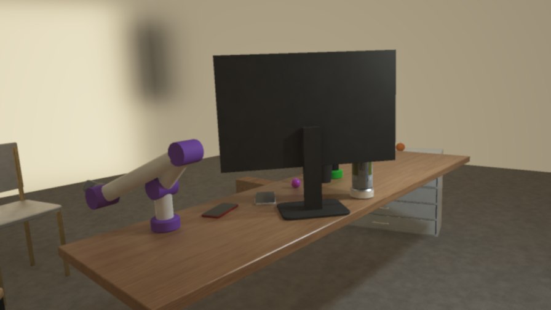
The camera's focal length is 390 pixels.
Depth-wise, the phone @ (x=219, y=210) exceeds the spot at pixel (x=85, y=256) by 0.31 m.
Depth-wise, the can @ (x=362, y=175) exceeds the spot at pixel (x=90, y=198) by 0.23 m.
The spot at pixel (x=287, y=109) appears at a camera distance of 1.22 m.
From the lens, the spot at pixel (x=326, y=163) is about 1.27 m away.
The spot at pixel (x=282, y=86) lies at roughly 1.21 m from the camera.
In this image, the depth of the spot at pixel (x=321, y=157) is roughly 1.26 m.
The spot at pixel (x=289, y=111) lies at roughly 1.22 m from the camera.
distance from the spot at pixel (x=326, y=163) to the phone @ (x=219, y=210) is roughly 0.39 m
